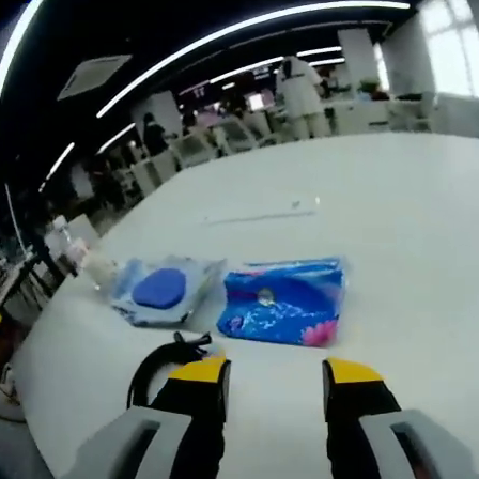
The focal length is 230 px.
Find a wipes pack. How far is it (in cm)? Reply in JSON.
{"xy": [161, 291], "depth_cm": 29.6}
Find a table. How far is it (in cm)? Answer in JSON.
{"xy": [452, 264], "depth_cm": 20.6}
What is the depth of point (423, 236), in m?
0.254
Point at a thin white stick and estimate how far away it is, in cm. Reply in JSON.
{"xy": [260, 214], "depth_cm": 41.6}
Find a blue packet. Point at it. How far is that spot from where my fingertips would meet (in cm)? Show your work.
Where the fingertips would meet: at (289, 347), depth ≈ 12.8 cm
Blue packet: at (284, 312), depth ≈ 21.8 cm
Ahead = object depth − fingertip depth = 21.8 − 12.8 = 9.0 cm
Right of the fingertips ≈ 0.3 cm
Down from the fingertips ≈ 0.2 cm
Total distance = √(ahead² + right² + down²) = √(9.0² + 0.3² + 0.2²) = 9.0 cm
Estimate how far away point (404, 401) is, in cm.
12.7
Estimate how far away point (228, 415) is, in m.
0.158
